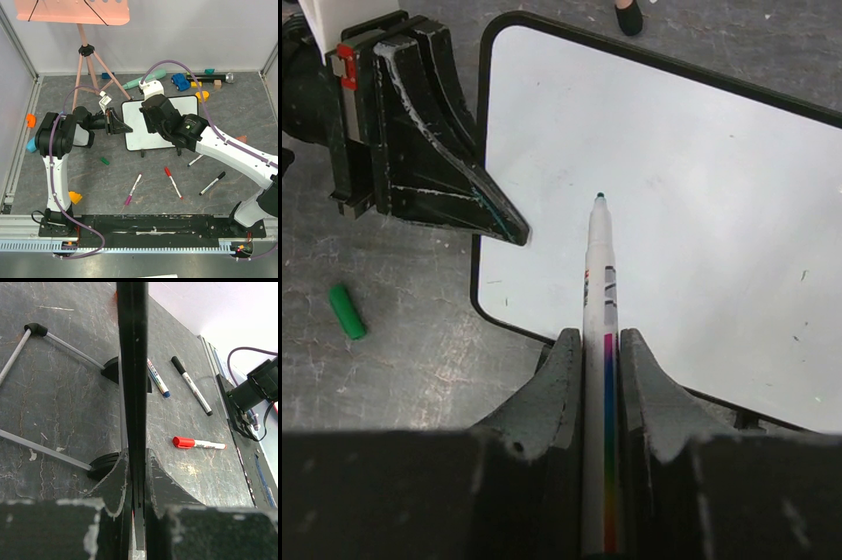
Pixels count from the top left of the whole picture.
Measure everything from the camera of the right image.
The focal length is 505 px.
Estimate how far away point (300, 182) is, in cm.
39.2
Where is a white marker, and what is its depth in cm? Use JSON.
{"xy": [600, 274], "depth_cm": 15.0}
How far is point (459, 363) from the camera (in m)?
0.38
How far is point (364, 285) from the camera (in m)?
0.38
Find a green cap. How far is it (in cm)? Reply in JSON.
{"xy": [346, 312], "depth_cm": 37.2}
